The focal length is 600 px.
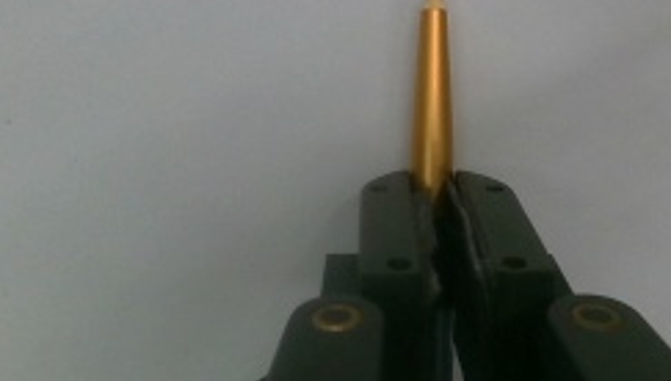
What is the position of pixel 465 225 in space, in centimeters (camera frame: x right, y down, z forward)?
(1.8, 0.5, 8.2)

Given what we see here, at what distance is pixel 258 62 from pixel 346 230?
3.4cm

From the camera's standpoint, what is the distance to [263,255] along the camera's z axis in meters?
0.11

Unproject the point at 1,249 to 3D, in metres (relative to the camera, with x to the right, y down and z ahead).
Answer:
(-0.058, 0.010, 0.108)

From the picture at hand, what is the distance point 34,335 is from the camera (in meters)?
0.11

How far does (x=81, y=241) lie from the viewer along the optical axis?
10.8 cm

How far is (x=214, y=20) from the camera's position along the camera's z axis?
0.346ft

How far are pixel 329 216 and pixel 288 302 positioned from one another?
1.7cm

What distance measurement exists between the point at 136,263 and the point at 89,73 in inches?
1.34

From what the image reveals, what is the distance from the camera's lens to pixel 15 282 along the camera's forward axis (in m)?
0.11

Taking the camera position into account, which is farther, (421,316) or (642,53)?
(642,53)

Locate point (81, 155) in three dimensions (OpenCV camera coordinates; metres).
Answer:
(-0.044, -0.006, 0.107)

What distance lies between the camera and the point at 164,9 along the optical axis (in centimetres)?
10.5

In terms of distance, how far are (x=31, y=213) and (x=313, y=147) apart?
0.164 ft

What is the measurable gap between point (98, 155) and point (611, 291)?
0.10 meters

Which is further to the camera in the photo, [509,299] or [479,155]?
[479,155]

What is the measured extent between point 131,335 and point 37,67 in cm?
4.9

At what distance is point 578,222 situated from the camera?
110 mm

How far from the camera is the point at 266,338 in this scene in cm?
11.0

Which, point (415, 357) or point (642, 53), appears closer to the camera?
point (415, 357)

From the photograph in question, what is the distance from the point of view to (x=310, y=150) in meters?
0.11
